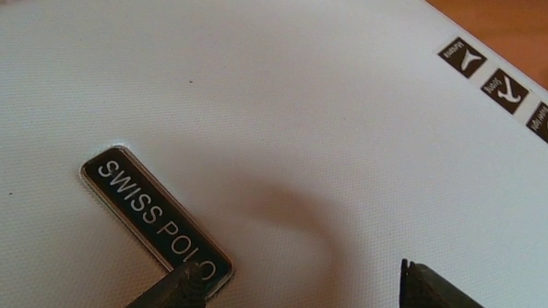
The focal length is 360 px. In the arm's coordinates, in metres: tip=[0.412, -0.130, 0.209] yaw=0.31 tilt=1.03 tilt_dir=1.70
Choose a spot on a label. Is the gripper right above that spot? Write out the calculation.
Label: pixel (155, 211)
Where the gripper would land: (277, 299)
Error right in the picture ≈ -0.043 m
Error up in the picture ≈ 0.025 m
Picture right, in the arm's axes = (cos(yaw), sin(yaw)) = (cos(0.31), sin(0.31)) = (0.952, 0.305)
Picture up, in the arm's axes = (-sin(yaw), cos(yaw)) = (-0.305, 0.952)
Move = error right × picture right + error up × picture up = -0.043 × (0.952, 0.305) + 0.025 × (-0.305, 0.952) = (-0.049, 0.011) m
Target = tip + move = (0.412, -0.130) + (-0.049, 0.011) = (0.363, -0.119) m
Distance to move = √((-0.049)² + 0.011²) = 0.050 m
Lined up (within 0.02 m)? 0.050 ≥ 0.02, so no
